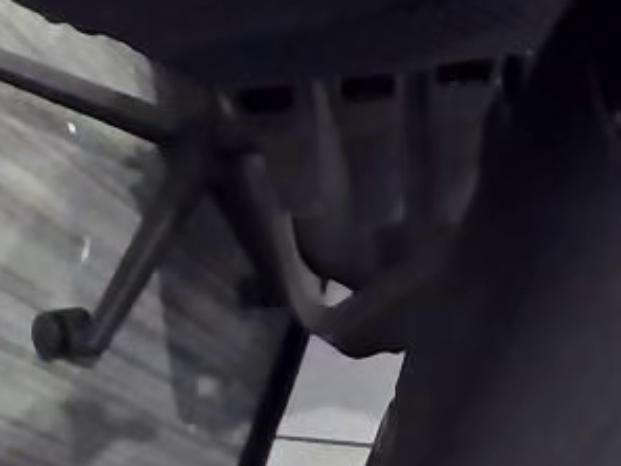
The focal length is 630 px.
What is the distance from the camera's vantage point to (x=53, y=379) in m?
0.84

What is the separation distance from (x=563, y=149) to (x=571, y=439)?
0.02 meters

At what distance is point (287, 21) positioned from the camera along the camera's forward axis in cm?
6.5

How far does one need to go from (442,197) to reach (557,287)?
6.1 centimetres

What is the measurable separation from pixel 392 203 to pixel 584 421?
68 mm

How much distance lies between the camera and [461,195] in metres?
0.10

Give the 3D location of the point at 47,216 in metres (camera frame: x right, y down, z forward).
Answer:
(-0.317, -0.017, 0.859)

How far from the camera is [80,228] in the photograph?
893 millimetres

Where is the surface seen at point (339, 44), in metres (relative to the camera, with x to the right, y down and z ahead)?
(0.003, -0.020, 0.070)

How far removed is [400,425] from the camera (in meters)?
0.06

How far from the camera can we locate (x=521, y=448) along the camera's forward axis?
2.02 inches

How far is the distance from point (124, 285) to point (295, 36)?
80.8 centimetres

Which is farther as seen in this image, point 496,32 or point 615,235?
point 496,32

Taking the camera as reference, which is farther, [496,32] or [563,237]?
[496,32]

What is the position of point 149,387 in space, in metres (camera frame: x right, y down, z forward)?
(-0.224, 0.224, 0.948)

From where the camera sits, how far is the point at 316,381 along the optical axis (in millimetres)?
1069

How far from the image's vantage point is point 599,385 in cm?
4.6

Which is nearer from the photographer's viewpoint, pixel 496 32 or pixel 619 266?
pixel 619 266

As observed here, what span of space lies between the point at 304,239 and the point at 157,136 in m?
0.39

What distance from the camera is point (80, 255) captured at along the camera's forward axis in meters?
0.89
